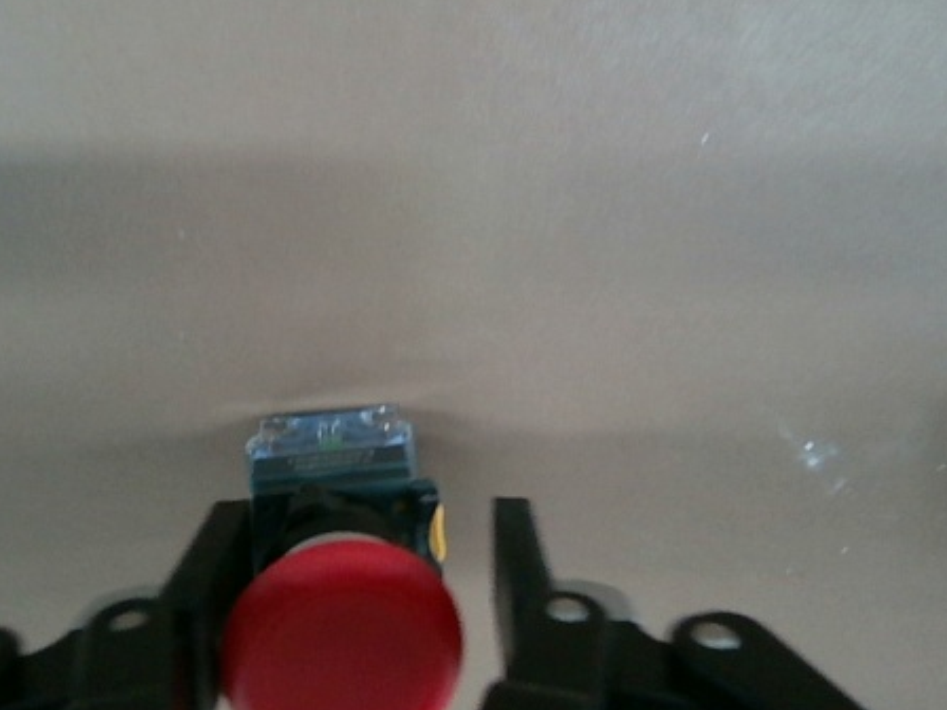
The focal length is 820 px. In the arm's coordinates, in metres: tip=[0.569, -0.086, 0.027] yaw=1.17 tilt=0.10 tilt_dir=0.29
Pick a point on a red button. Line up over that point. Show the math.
Red button: pixel (343, 637)
Spot straight below the gripper: (373, 544)
Error right in the image ≈ -0.005 m
Error up in the image ≈ 0.005 m (as if seen from straight overhead; perspective puts the point's pixel below the landing spot)
Image right, in the arm's axes = (cos(yaw), sin(yaw)) = (cos(1.17), sin(1.17)) = (0.390, 0.921)
Image up, in the arm's axes = (-sin(yaw), cos(yaw)) = (-0.921, 0.390)
Move = error right * image right + error up * image up = -0.005 * (0.390, 0.921) + 0.005 * (-0.921, 0.390) = (-0.007, -0.003) m
Goal = tip + move = (0.569, -0.086) + (-0.007, -0.003) = (0.562, -0.089) m
Distance to move = sqrt((-0.007)^2 + (-0.003)^2) = 0.008 m
Already lined up (within 0.02 m)? 0.008 < 0.02, so yes
